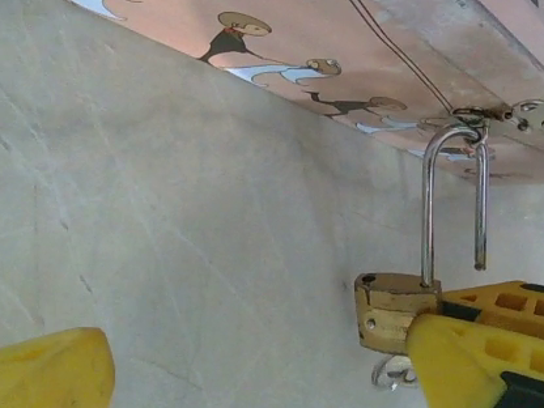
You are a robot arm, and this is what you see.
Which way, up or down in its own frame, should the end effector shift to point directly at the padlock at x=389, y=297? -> down
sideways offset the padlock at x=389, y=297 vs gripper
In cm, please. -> right: 1.3
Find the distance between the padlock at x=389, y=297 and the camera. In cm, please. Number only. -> 17.6
